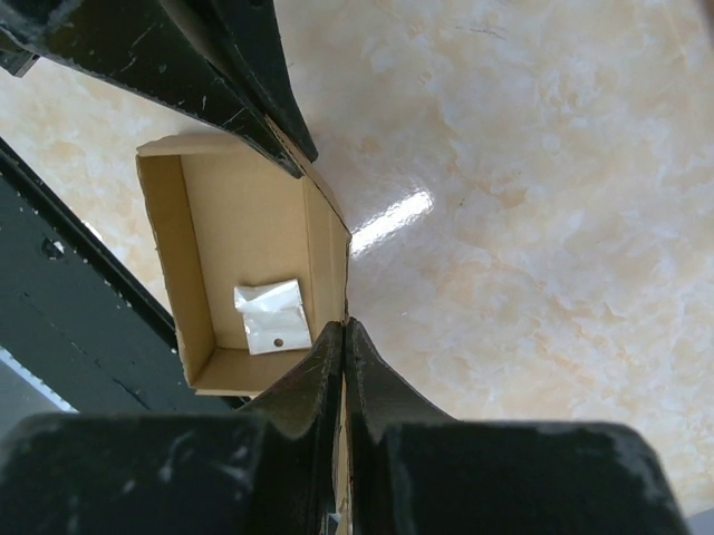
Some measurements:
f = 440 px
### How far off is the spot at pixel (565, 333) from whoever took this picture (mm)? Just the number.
369

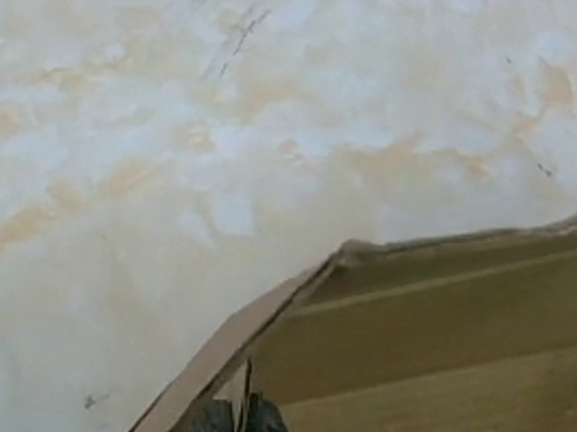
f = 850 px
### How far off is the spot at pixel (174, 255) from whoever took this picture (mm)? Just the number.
248

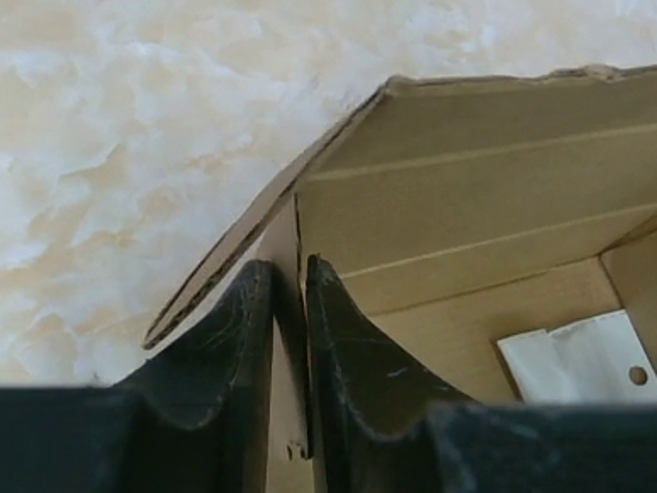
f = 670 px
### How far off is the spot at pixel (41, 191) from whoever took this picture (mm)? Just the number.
246

